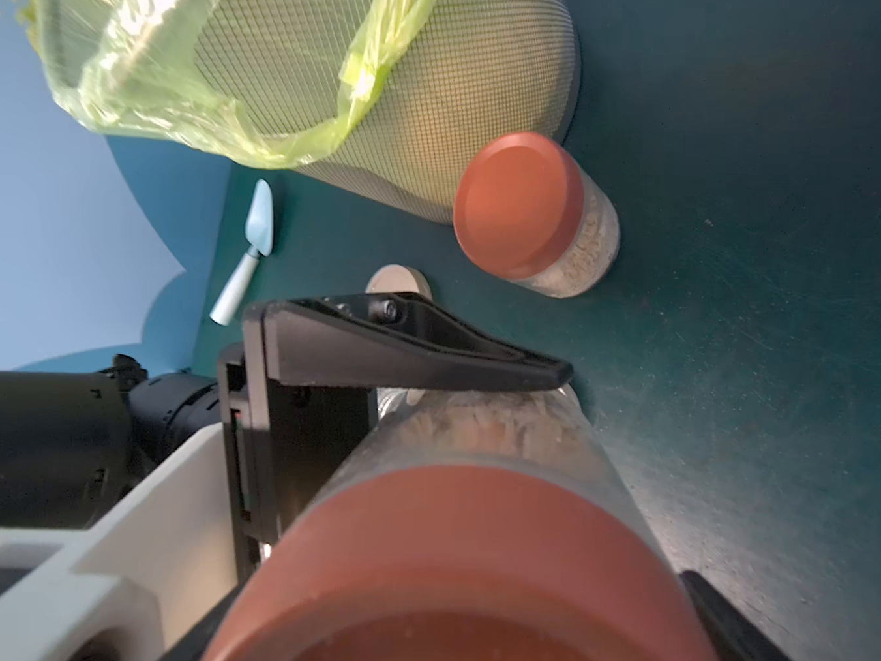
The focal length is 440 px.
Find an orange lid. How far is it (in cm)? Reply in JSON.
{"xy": [518, 197], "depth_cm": 26.3}
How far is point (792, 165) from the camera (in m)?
0.277
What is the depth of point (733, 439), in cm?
28.7
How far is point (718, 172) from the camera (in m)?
0.300
